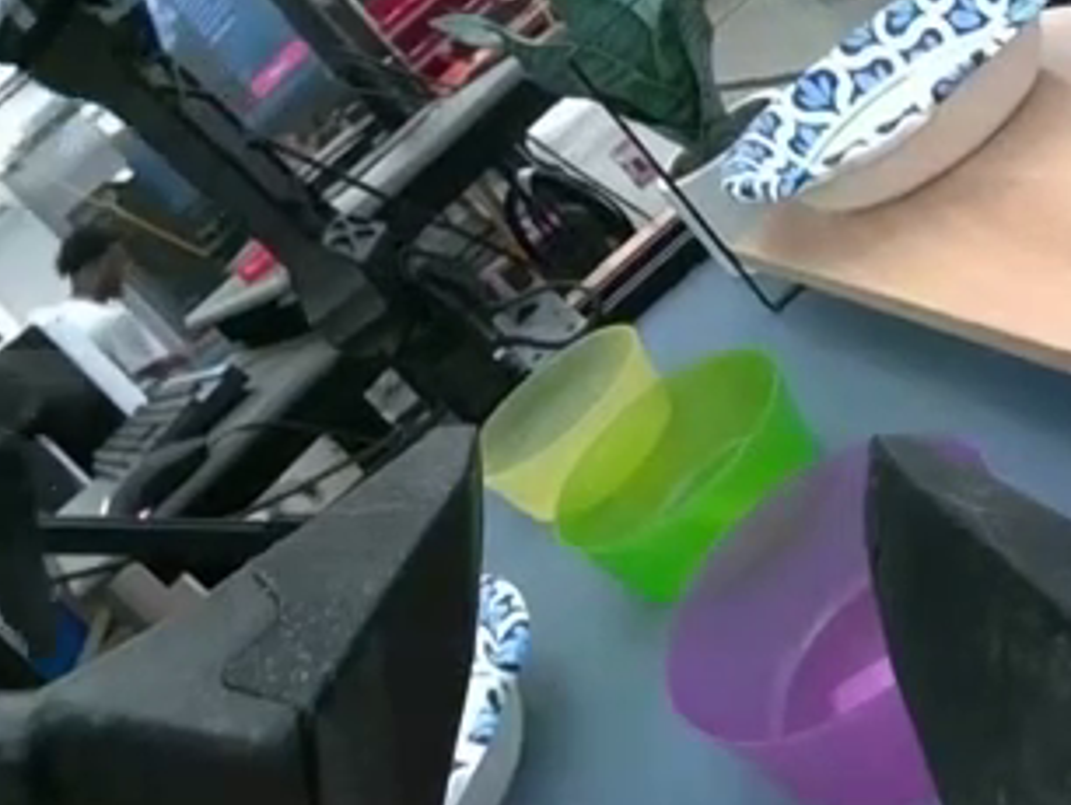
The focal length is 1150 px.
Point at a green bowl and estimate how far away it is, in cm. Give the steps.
Position in the image: (673, 460)
Edges: (592, 558), (778, 372)
Apparent span = sqrt((778 - 592)^2 + (558 - 372)^2) = 263 px
Physical span ≈ 10.9 cm
Distance from the camera = focal length * physical span / apparent span = 1150 * 10.9 / 263 = 47.7 cm
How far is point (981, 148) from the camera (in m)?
0.485
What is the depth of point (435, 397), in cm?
78.1
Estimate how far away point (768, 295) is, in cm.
63.1
